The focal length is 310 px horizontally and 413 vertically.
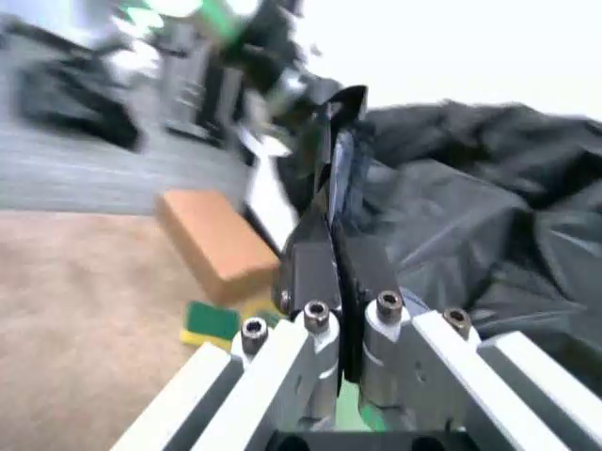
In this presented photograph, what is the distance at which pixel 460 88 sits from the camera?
1.796ft

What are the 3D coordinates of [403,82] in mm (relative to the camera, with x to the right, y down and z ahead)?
(224, -228, 638)

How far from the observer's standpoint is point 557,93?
43.5 centimetres

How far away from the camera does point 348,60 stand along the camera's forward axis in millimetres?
763

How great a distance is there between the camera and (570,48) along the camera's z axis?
0.427m

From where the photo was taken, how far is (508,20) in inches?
19.55

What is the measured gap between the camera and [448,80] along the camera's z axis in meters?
0.566

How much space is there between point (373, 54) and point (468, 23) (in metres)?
0.208

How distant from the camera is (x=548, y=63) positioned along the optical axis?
447 mm

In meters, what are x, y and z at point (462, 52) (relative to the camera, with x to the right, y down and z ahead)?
(0.302, -0.239, 0.551)

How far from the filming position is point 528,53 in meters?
0.469
